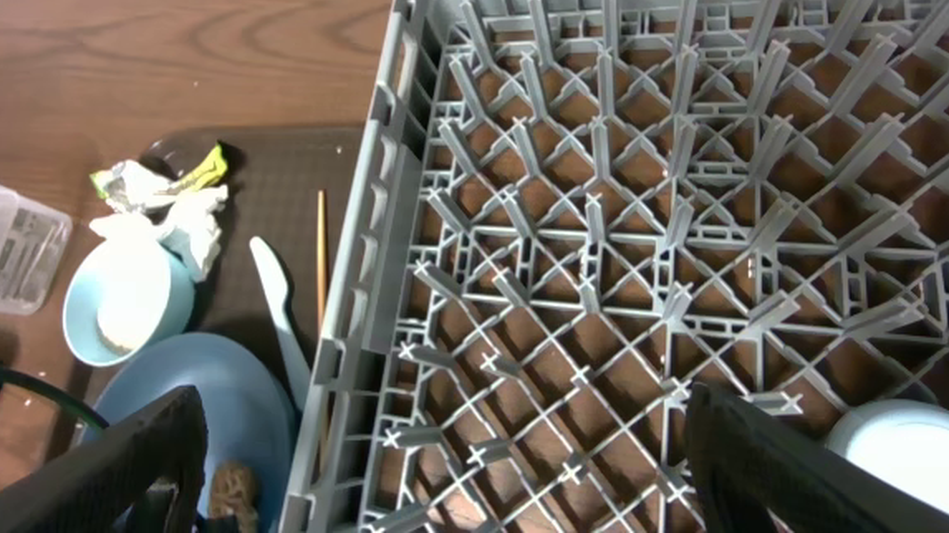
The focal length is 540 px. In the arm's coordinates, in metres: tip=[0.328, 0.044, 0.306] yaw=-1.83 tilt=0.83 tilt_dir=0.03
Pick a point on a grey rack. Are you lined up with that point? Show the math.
Grey rack: pixel (731, 194)
Where the gripper would land if lowered straight down: (582, 433)
Offset right in the picture ≈ 0.117 m
Offset up in the picture ≈ 0.160 m
Picture right, in the arm's axes = (cos(yaw), sin(yaw)) = (cos(-1.83), sin(-1.83)) = (-0.256, -0.967)
Picture up, in the arm's axes = (-sin(yaw), cos(yaw)) = (0.967, -0.256)
Move = offset right · picture right + offset up · picture up = 0.117 · (-0.256, -0.967) + 0.160 · (0.967, -0.256) = (0.125, -0.154) m
Goal = tip + move = (0.328, 0.044) + (0.125, -0.154) = (0.453, -0.110) m
Length of the move = √(0.125² + (-0.154)²) = 0.198 m
Lined up (within 0.02 m)? 0.198 ≥ 0.02, so no
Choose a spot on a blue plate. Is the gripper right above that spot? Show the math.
Blue plate: pixel (201, 360)
Where the gripper would land if lowered straight down: (582, 433)
Offset right in the picture ≈ -0.302 m
Offset up in the picture ≈ 0.053 m
Picture right, in the arm's axes = (cos(yaw), sin(yaw)) = (cos(-1.83), sin(-1.83)) = (-0.256, -0.967)
Picture up, in the arm's axes = (-sin(yaw), cos(yaw)) = (0.967, -0.256)
Move = offset right · picture right + offset up · picture up = -0.302 · (-0.256, -0.967) + 0.053 · (0.967, -0.256) = (0.129, 0.278) m
Goal = tip + move = (0.328, 0.044) + (0.129, 0.278) = (0.457, 0.322) m
Length of the move = √(0.129² + 0.278²) = 0.306 m
Lined up (within 0.02 m)? 0.306 ≥ 0.02, so no
